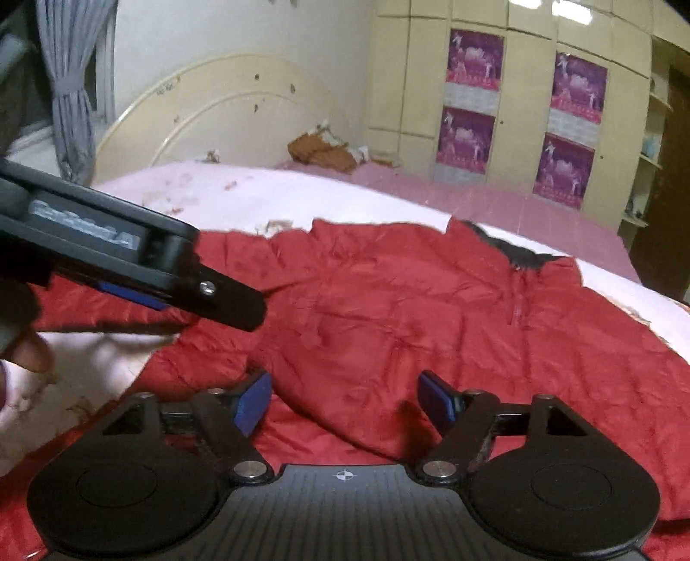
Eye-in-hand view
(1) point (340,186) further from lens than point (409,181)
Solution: No
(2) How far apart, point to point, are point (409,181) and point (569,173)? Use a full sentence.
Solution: The distance separating point (409,181) and point (569,173) is roughly 1.18 metres.
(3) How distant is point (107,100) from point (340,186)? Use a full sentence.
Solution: Point (340,186) and point (107,100) sit about 1.04 metres from each other.
